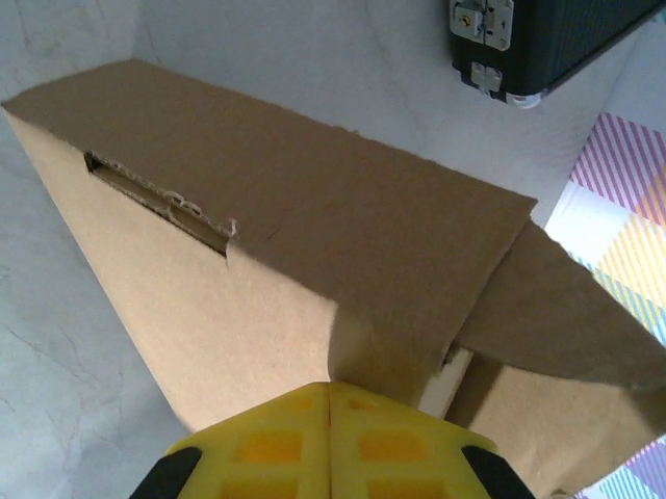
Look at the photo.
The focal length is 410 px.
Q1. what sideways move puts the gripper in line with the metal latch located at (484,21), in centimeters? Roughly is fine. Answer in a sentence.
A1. Laterally, the metal latch located at (484,21) lies away from the gripper tips by 8 centimeters to the right.

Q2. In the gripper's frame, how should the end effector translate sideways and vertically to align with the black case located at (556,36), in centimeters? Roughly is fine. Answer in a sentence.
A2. The in-plane displacement from the gripper axis to the black case located at (556,36) amounts to 11 centimeters to the right and 8 centimeters up.

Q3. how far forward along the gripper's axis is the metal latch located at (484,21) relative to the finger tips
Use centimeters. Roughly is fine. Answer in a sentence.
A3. The gripper's remaining advance to be level with the metal latch located at (484,21) is 17 centimeters.

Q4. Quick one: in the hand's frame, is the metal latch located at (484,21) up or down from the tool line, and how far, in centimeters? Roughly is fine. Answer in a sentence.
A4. The up/down move of the end effector in its own frame that lines it up with the metal latch located at (484,21) is 9 centimeters up.

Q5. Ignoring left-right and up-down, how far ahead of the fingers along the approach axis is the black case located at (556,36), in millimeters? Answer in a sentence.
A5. The approach-axis offset between the TCP and the black case located at (556,36) is 161 millimeters.

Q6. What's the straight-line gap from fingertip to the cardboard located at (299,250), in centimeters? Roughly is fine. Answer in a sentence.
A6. The cardboard located at (299,250) is located 4 centimeters from the end effector's fingertips.

